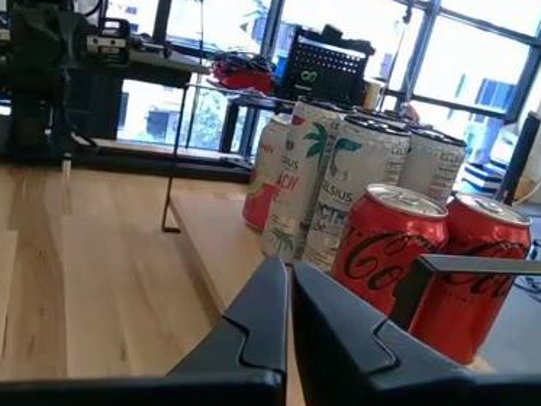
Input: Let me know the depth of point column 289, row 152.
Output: 43.9 cm
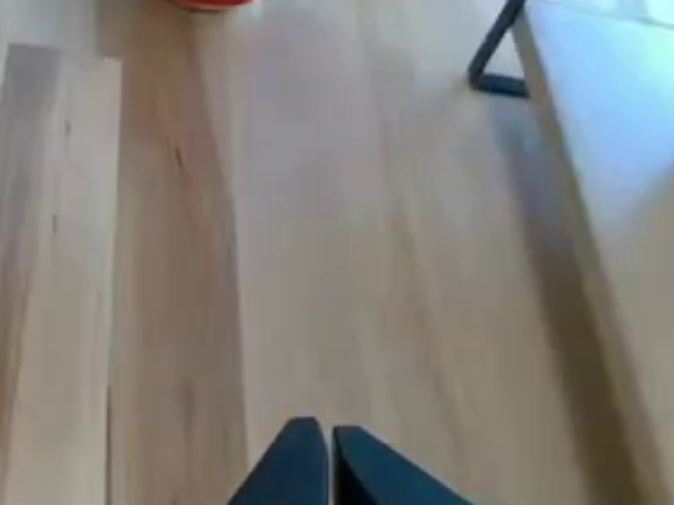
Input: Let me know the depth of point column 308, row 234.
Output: 29.4 cm
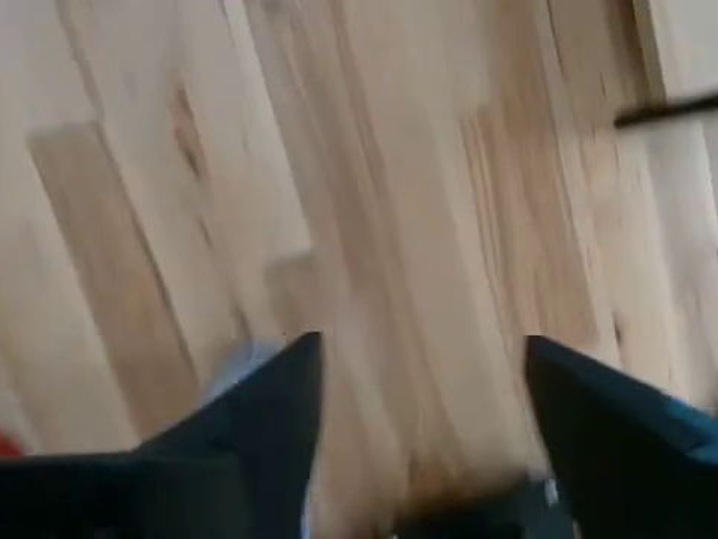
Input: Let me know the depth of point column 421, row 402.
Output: 30.8 cm
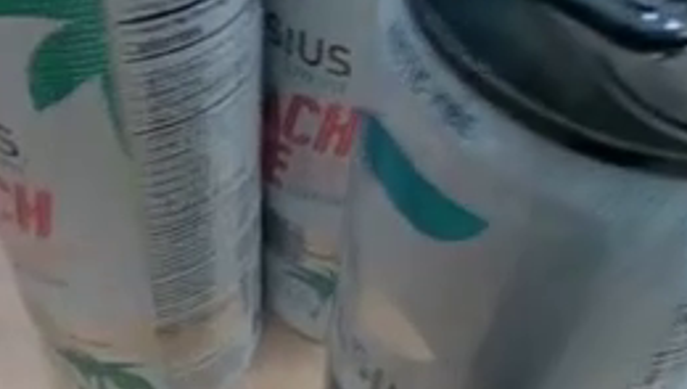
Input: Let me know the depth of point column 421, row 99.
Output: 8.6 cm
